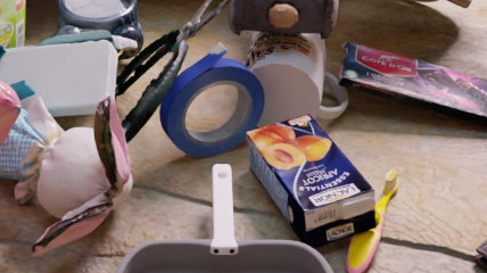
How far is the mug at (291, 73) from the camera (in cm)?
97.4
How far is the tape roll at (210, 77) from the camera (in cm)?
90.6
